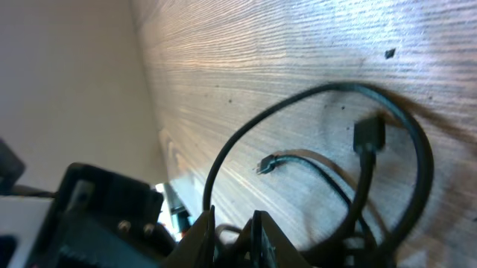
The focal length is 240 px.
Prompt: The dark stain at pixel (x=390, y=52): how do the jaws need to move on all three axes to get there?
1) left 7.8 cm, then up 5.8 cm, then forward 5.6 cm
2) left 7.8 cm, then down 5.8 cm, then forward 5.6 cm
3) right 7.8 cm, then up 5.8 cm, then forward 5.6 cm
4) right 7.8 cm, then down 5.8 cm, then forward 5.6 cm
Response: 3) right 7.8 cm, then up 5.8 cm, then forward 5.6 cm

Prompt: Find: distance between gripper tips and the connector at pixel (x=265, y=167).
1) 3.4 cm
2) 9.4 cm
3) 5.6 cm
4) 15.8 cm
Response: 4) 15.8 cm

